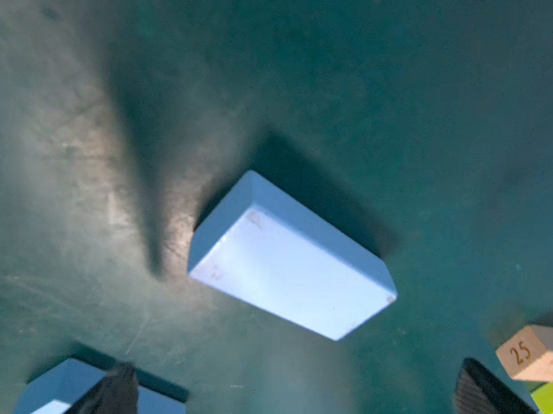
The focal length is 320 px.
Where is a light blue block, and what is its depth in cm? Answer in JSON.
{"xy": [268, 251], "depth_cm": 8.3}
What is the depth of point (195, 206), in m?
0.090
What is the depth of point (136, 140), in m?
0.076
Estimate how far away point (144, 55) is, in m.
0.066
